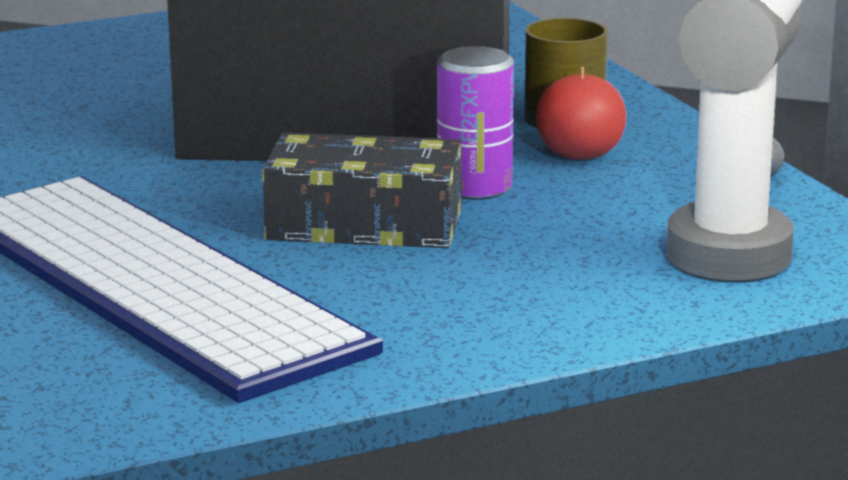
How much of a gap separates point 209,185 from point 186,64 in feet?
0.376

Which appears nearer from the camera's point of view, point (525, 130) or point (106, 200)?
point (106, 200)

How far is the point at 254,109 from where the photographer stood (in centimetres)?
199.2

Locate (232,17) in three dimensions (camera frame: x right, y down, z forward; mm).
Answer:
(-171, -198, 1959)

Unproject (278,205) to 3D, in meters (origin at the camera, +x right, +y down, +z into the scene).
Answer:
(-0.121, -0.029, 1.824)

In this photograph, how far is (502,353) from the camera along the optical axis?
64.39 inches

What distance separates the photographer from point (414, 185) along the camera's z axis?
180.1 centimetres

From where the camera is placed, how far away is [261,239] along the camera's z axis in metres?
1.840

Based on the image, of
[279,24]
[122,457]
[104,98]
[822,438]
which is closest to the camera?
[122,457]

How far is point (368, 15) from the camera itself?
1.950m

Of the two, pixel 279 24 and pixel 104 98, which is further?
pixel 104 98

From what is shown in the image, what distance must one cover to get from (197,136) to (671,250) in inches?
18.80

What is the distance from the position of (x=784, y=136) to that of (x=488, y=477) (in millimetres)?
1665

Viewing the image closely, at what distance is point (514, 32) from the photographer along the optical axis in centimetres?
236.9

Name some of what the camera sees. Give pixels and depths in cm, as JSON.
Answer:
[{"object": "can", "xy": [478, 116], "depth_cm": 188.6}, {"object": "box", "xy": [363, 190], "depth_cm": 180.9}]

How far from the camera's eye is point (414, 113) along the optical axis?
1.983 meters

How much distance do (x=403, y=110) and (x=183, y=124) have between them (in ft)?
0.662

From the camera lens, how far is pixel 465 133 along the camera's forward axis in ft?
6.210
